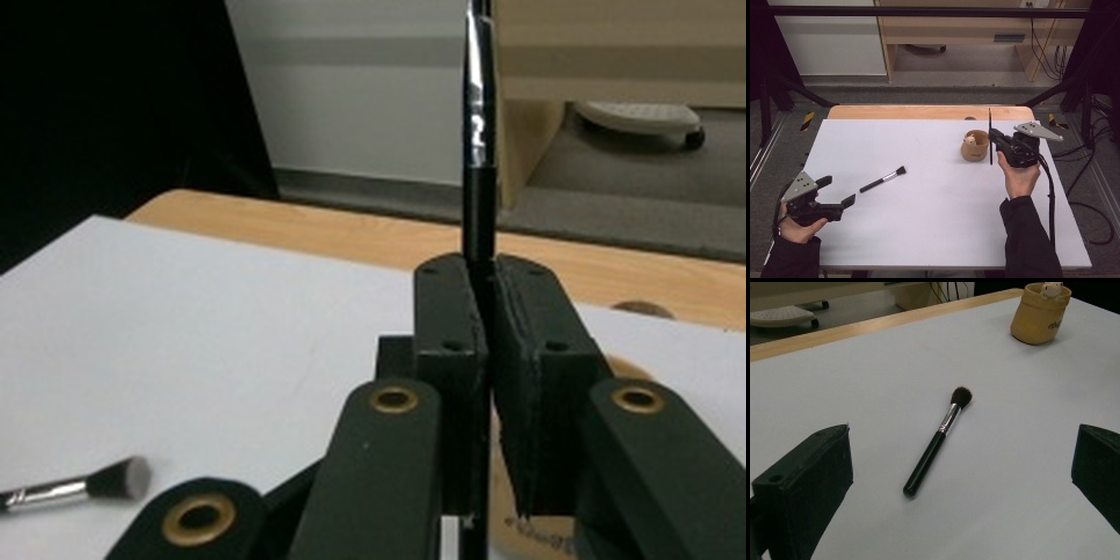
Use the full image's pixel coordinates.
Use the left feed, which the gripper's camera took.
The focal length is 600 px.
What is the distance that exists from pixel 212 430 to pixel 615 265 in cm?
31.2

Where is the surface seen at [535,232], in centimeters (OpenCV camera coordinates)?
(43.6, -12.8, 155.7)

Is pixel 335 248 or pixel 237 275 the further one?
pixel 335 248

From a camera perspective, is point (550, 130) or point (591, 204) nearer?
point (591, 204)

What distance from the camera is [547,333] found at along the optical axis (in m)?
0.08

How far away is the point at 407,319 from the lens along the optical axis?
419mm

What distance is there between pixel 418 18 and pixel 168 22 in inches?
23.45

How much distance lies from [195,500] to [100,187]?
1595 millimetres

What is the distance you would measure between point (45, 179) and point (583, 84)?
1.24m

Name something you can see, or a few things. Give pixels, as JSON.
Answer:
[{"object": "thin brush", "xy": [478, 105]}]

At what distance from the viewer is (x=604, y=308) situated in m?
0.39

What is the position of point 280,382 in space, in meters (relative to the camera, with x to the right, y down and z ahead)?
(-0.059, 0.067, 0.396)

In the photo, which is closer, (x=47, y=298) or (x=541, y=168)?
(x=47, y=298)

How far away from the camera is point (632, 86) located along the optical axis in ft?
4.28

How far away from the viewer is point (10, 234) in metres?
1.34

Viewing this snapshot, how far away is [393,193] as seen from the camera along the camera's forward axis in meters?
1.76

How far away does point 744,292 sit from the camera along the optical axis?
1.303ft

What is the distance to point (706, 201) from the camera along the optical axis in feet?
4.92
